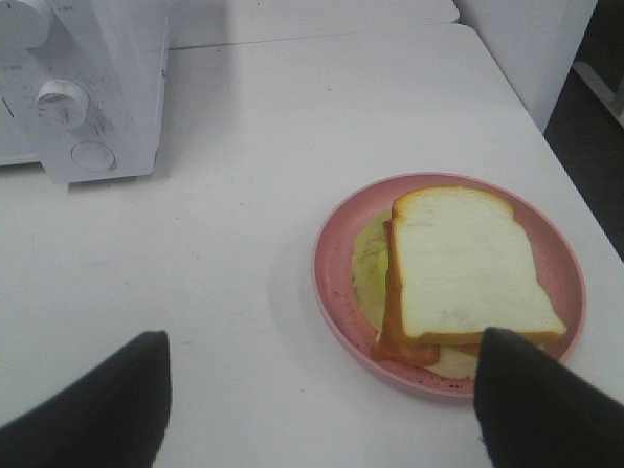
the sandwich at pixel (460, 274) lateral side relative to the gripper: right
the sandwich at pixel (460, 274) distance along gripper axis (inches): 9.4
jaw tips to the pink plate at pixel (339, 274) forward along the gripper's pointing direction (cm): 29.0
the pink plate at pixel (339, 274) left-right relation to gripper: right
